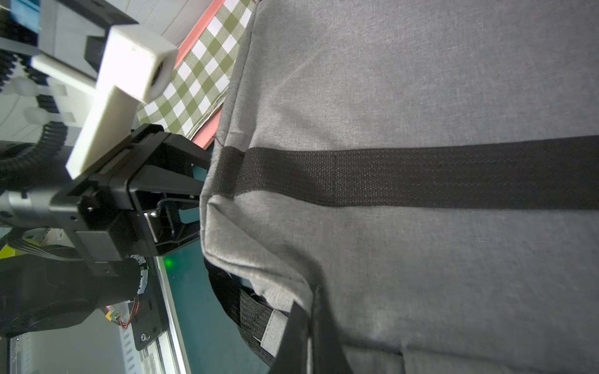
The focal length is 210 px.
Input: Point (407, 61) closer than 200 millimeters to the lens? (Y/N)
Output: Y
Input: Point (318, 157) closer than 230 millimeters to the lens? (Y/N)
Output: Y
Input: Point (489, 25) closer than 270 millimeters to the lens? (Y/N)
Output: Y
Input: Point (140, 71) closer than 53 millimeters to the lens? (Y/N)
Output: N
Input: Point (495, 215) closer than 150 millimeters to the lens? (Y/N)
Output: Y
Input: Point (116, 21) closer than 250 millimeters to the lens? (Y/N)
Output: Y
